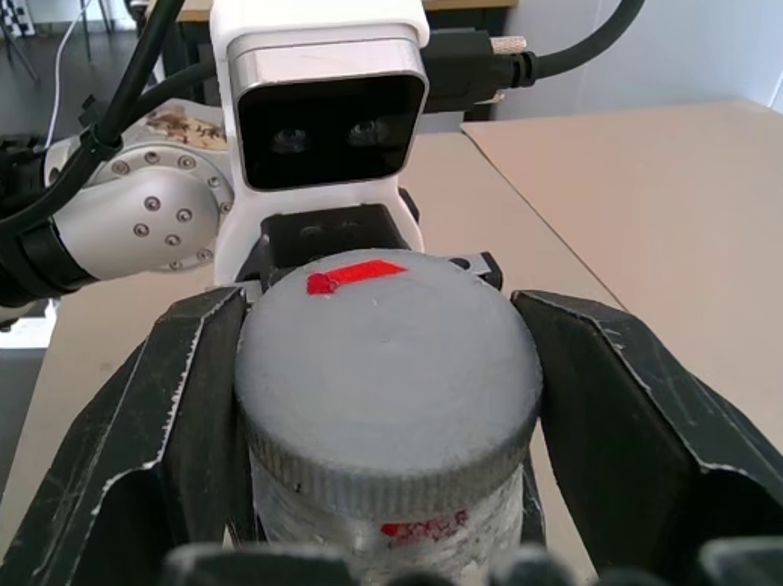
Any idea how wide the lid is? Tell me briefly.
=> Best guess: 4.3 centimetres.
